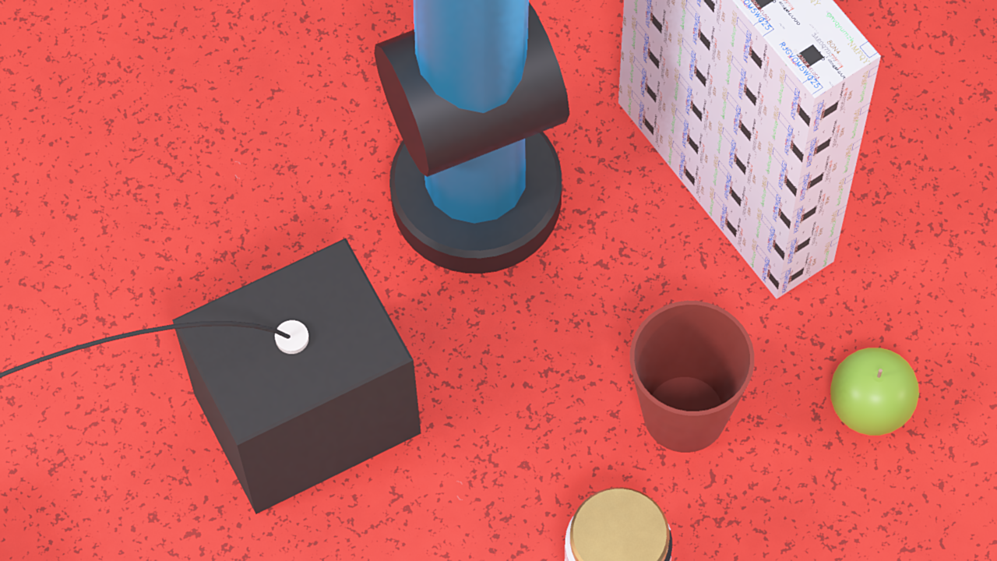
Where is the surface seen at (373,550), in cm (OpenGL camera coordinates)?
(-8.7, -18.7, -195.5)

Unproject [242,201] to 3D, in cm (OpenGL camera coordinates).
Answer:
(-18.7, 5.8, -206.7)

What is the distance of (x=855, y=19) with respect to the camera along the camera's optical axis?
2123mm

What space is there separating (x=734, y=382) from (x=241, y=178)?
40.2cm

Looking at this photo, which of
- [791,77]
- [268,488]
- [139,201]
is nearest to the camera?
[791,77]

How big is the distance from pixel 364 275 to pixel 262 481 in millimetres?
159

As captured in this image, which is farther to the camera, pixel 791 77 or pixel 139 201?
pixel 139 201

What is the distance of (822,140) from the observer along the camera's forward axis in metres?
1.819

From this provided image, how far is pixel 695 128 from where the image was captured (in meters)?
1.975

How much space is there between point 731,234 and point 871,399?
0.175 metres

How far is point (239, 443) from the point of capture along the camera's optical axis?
6.046ft

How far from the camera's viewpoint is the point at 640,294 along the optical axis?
2033 millimetres

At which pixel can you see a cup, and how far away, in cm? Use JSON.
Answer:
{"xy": [690, 372], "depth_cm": 199.6}

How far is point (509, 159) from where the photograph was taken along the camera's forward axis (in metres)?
1.950

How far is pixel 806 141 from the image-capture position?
1.803 m

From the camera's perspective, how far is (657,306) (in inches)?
79.86

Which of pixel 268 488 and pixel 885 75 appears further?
pixel 885 75

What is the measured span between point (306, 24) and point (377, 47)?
0.815 ft
